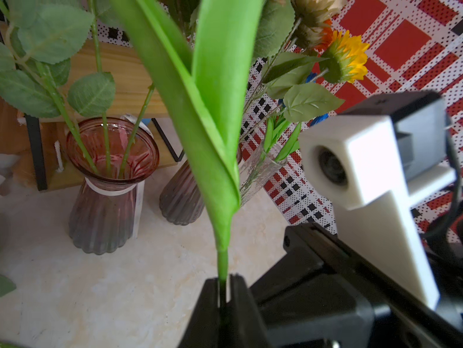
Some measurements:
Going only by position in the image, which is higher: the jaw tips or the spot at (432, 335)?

The jaw tips are higher in the image.

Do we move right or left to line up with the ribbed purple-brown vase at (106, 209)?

The ribbed purple-brown vase at (106, 209) is positioned to the gripper's left.

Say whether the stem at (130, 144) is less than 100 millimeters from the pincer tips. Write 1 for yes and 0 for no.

0

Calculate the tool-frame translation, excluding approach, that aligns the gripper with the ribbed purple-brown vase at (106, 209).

To center the ribbed purple-brown vase at (106, 209) on the tool axis, the gripper moves 158 millimeters to the left and 74 millimeters down.

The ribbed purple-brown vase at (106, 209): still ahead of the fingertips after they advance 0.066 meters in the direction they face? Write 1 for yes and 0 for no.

1

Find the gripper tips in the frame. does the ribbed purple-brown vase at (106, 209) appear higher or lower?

In the frame, the ribbed purple-brown vase at (106, 209) appears higher than the gripper tips.

